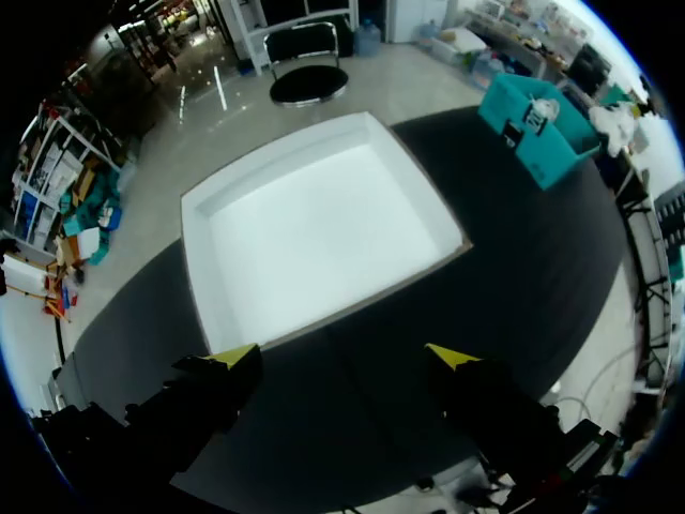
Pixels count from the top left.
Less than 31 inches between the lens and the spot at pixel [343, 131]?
Yes.

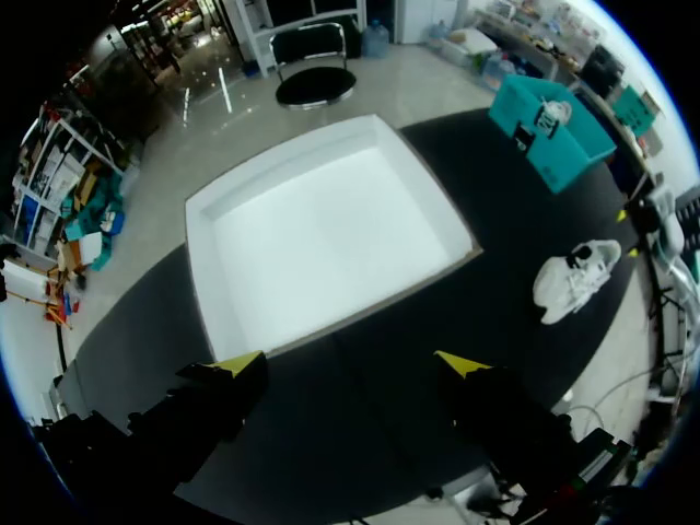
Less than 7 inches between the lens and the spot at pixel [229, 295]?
No.

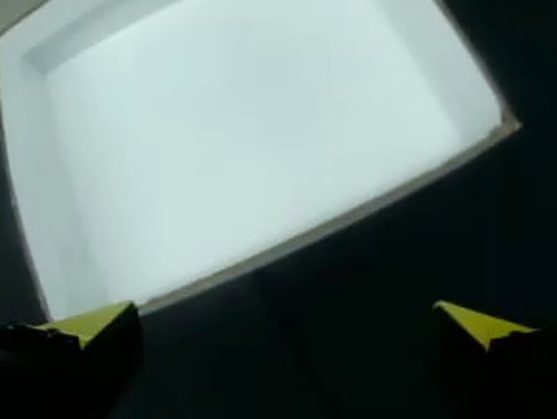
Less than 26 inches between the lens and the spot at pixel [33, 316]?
Yes.

